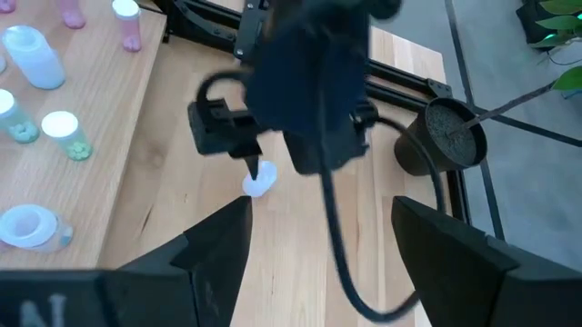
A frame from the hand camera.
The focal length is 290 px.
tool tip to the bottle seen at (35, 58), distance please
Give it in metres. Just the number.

0.346

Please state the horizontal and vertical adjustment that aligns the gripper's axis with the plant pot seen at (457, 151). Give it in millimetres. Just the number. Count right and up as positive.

248, -88

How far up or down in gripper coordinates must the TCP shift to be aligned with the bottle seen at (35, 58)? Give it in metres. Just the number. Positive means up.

0.053

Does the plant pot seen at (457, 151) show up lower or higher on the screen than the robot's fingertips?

higher

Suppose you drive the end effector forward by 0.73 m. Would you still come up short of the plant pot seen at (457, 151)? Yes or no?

no

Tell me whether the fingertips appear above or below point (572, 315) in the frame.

above

